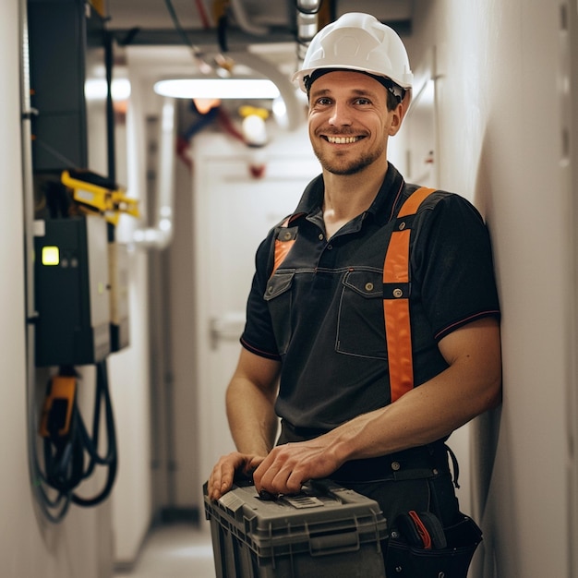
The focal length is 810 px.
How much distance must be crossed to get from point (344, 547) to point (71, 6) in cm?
196

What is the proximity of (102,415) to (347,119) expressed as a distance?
2369 millimetres

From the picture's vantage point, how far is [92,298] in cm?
264

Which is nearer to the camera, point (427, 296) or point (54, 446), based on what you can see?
point (427, 296)

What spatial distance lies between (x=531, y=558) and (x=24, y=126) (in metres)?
1.83

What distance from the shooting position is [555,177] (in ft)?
3.86

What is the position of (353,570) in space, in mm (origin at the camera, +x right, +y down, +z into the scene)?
(106, 463, 1339)

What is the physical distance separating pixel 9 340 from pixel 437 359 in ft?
4.18

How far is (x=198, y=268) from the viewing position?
492 cm

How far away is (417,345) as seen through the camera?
1604mm

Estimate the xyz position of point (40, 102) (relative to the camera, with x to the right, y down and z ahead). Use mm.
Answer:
(-784, -589, 2561)

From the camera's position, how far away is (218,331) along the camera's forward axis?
16.4 ft

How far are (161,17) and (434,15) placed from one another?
1.32 m

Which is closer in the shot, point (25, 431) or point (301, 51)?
point (25, 431)

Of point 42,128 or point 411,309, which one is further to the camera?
point 42,128

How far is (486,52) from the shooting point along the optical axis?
1.71 m

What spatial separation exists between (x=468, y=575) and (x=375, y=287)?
94cm

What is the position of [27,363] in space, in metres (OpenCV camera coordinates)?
(-0.79, 0.22, 2.44)

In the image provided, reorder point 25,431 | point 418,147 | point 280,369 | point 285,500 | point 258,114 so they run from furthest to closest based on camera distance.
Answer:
1. point 258,114
2. point 418,147
3. point 25,431
4. point 280,369
5. point 285,500

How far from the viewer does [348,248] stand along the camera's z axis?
68.1 inches

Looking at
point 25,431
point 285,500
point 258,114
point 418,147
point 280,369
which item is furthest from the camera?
point 258,114

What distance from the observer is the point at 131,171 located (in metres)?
4.45

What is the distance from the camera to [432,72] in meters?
2.54
